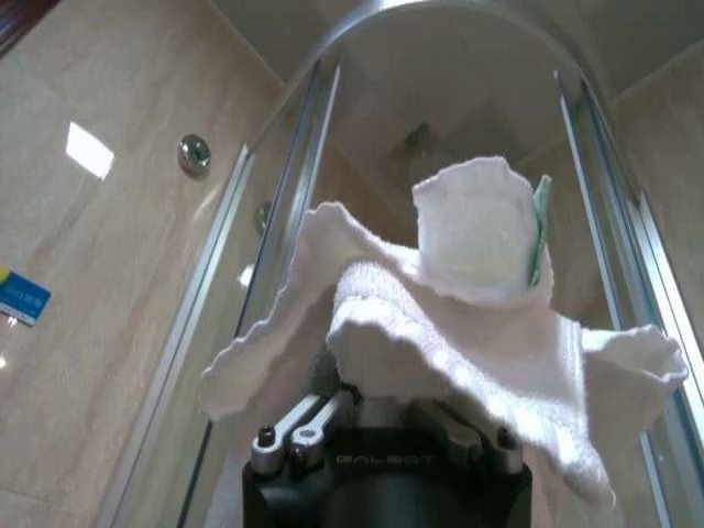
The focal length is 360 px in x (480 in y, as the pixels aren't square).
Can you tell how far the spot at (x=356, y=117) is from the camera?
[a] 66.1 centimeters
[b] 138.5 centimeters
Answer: [b]
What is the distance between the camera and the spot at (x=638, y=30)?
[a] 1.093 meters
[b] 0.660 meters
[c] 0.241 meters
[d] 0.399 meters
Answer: [a]
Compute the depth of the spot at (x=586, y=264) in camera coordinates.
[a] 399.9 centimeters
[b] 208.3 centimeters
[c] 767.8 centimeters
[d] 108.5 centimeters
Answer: [d]
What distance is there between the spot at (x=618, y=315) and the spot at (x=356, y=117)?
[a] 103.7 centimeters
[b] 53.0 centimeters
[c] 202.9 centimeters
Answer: [a]
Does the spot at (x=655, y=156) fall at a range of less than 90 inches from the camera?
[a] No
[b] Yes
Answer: [b]
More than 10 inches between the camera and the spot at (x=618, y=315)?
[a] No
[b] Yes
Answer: [b]
